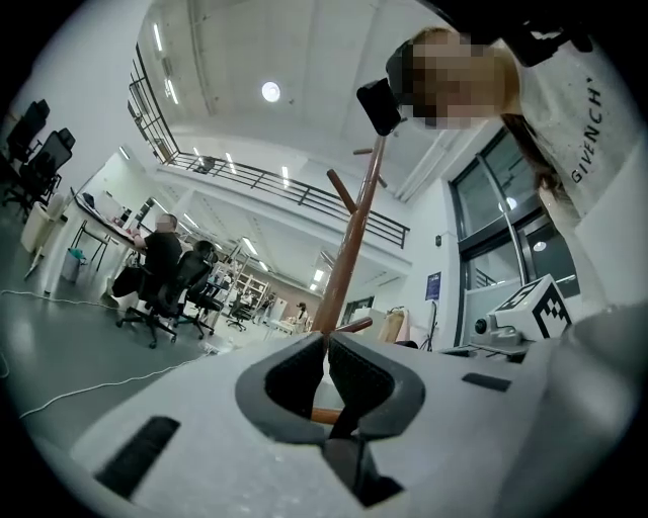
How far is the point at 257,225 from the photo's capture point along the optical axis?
3744 millimetres

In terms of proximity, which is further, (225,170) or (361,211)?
(225,170)

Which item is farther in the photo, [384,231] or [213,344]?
[384,231]

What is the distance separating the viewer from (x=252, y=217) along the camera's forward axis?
130.92 inches

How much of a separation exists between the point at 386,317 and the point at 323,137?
437.9 centimetres

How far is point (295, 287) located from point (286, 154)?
4.29 metres

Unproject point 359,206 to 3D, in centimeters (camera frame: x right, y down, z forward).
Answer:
(6.3, -9.4, 26.5)

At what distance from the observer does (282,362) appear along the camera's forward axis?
2.49 inches

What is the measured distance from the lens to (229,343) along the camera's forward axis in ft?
7.27

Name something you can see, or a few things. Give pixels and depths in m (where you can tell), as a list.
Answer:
- thin black strap [351, 420]
- seated person [160, 254]
- pole [351, 248]: 0.231 m

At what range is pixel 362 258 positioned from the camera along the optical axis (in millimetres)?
3148

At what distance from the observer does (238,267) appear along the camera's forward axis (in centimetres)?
312.7

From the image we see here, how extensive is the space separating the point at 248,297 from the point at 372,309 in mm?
3860

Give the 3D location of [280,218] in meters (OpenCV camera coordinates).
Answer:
(-0.917, -0.852, 3.078)

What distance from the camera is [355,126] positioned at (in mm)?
2966

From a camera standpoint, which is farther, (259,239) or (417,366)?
(259,239)

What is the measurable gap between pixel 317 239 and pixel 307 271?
6.778 ft

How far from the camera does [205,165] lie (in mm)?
3470
